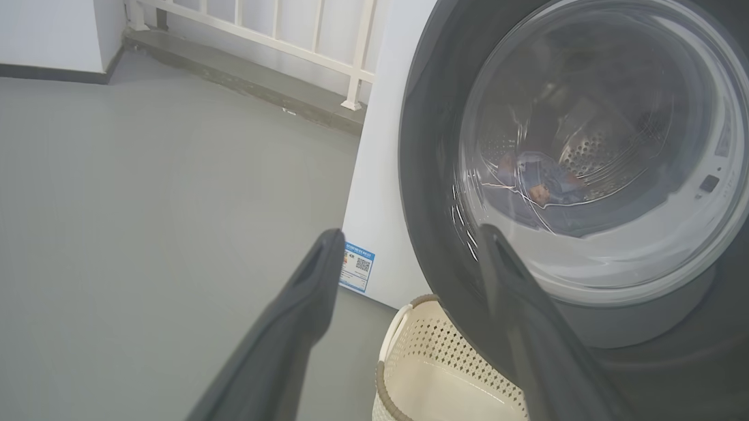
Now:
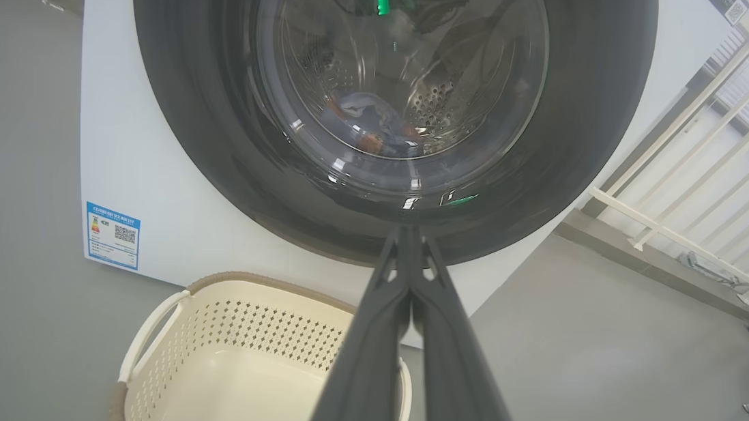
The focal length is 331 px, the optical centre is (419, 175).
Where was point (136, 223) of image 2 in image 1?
[372, 256]
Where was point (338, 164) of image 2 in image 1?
[518, 211]
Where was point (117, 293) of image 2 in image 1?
[352, 308]
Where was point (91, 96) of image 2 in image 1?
[358, 170]
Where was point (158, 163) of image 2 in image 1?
[392, 213]
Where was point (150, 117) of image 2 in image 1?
[391, 181]
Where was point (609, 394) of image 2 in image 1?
out of view
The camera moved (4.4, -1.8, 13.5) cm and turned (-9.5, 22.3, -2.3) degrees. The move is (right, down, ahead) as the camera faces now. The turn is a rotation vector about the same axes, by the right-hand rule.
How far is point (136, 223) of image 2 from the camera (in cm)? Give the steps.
Same point in image 1: (372, 256)
Lens distortion: too large to triangulate
Depth by eye: about 42.4 cm
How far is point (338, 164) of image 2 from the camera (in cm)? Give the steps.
Same point in image 1: (518, 211)
Lens distortion: small
Corrected for the turn = (518, 211) rotated by (9.5, -22.3, 2.3) degrees = (386, 156)
Parallax in x = 386 - 338 = 48 px
Pixels from centre = 386 - 419 = -33 px
Depth = (focal length * move right - pixels from centre * move ahead) / parallax = (331 * 4.4 - (-33) * 13.5) / 48 = (1456.4 - (-445.5)) / 48 = 1901.9 / 48 = 39.6 cm
